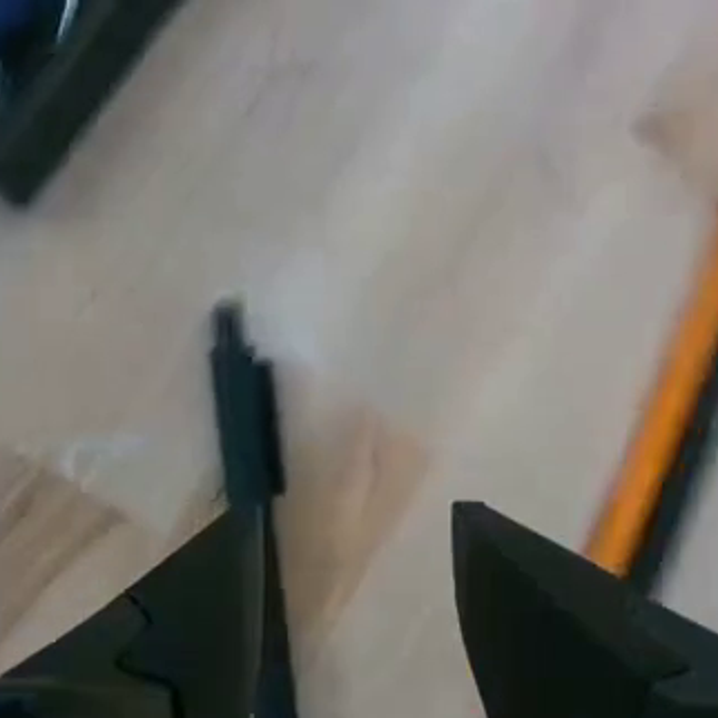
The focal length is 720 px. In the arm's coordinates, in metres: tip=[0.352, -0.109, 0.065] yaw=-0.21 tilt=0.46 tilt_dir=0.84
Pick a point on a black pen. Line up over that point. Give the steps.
Black pen: pixel (244, 424)
Going straight down, the gripper lands at: (279, 503)
Error right in the image ≈ -0.009 m
Error up in the image ≈ 0.019 m
Image right, in the arm's axes = (cos(yaw), sin(yaw)) = (cos(-0.21), sin(-0.21)) = (0.978, -0.208)
Image up, in the arm's axes = (-sin(yaw), cos(yaw)) = (0.208, 0.978)
Move = error right × image right + error up × image up = -0.009 × (0.978, -0.208) + 0.019 × (0.208, 0.978) = (-0.005, 0.020) m
New position = tip + move = (0.352, -0.109) + (-0.005, 0.020) = (0.347, -0.089) m
Distance to move = √((-0.005)² + 0.020²) = 0.021 m
Lined up to begin with (within 0.02 m)? 0.021 ≥ 0.02, so no
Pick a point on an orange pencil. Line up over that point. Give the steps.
Orange pencil: pixel (690, 380)
Going straight down, the gripper lands at: (279, 503)
Error right in the image ≈ 0.103 m
Error up in the image ≈ 0.030 m
Image right, in the arm's axes = (cos(yaw), sin(yaw)) = (cos(-0.21), sin(-0.21)) = (0.978, -0.208)
Image up, in the arm's axes = (-sin(yaw), cos(yaw)) = (0.208, 0.978)
Move = error right × image right + error up × image up = 0.103 × (0.978, -0.208) + 0.030 × (0.208, 0.978) = (0.107, 0.008) m
New position = tip + move = (0.352, -0.109) + (0.107, 0.008) = (0.459, -0.101) m
Distance to move = √(0.107² + 0.008²) = 0.107 m
Lined up to begin with (within 0.02 m)? 0.107 ≥ 0.02, so no
